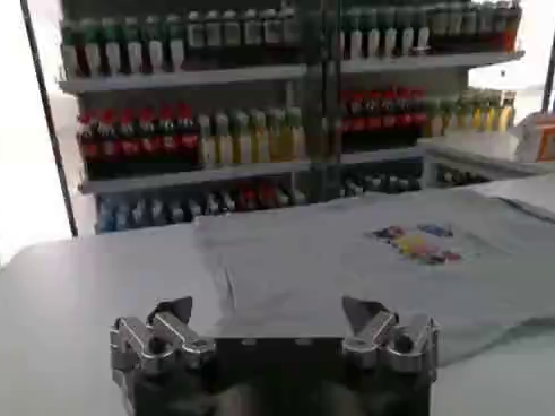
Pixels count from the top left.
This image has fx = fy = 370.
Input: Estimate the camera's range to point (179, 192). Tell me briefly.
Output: Estimated at 1.58 m.
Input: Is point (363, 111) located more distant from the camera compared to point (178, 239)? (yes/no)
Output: Yes.
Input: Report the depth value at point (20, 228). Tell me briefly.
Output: Somewhere near 1.89 m.
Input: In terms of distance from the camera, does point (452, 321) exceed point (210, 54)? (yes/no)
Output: No.
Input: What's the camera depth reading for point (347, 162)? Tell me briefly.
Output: I'd estimate 1.57 m.
